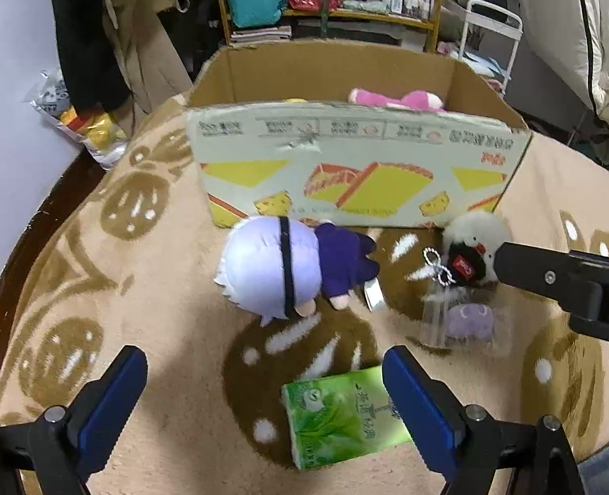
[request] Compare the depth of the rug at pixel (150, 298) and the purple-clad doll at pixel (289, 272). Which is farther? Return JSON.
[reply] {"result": "rug"}
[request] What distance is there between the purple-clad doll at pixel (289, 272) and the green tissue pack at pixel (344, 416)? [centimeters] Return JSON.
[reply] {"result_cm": 9.2}
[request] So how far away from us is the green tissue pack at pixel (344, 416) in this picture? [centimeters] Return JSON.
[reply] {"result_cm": 15.2}
